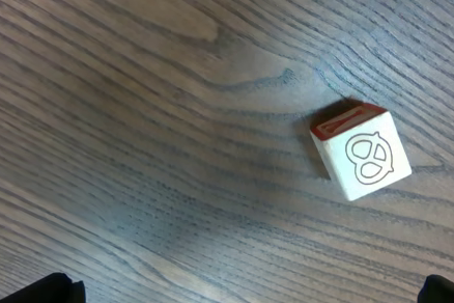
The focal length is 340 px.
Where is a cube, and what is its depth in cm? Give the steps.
Pixel: (356, 138)
Endpoints: (327, 167), (397, 134)
Size in the image = √((397 - 327)² + (167 - 134)²) = 77 px
Physical size ≈ 3.1 cm
Distance = focal length · physical size / size in the image = 340 · 3.1 / 77 = 13.7 cm
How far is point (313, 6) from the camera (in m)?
0.151
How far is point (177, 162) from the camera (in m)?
0.174
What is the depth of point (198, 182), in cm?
17.7
